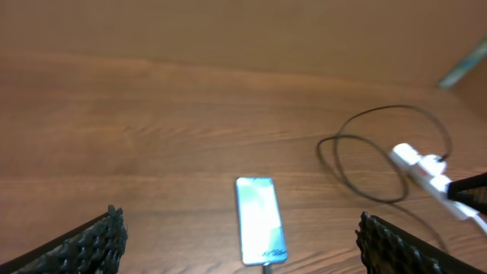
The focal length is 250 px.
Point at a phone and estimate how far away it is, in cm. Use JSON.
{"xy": [264, 250], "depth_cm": 40.9}
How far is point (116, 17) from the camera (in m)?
0.60
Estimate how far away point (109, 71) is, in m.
0.62
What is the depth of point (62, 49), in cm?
63.1
